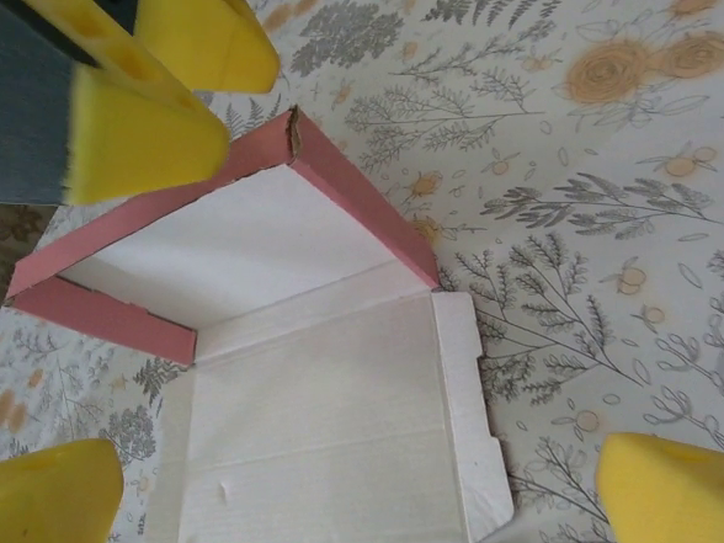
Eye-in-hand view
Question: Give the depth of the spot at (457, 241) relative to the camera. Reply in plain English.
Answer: Roughly 28.0 cm from the viewpoint.

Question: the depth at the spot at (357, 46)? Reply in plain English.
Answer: Close to 41.3 cm.

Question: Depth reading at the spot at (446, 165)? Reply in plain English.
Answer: 30.8 cm, roughly.

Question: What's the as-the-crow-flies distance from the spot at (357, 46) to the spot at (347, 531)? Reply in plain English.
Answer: Roughly 36.8 cm.

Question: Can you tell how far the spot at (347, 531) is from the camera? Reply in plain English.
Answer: I'd estimate 24.1 cm.

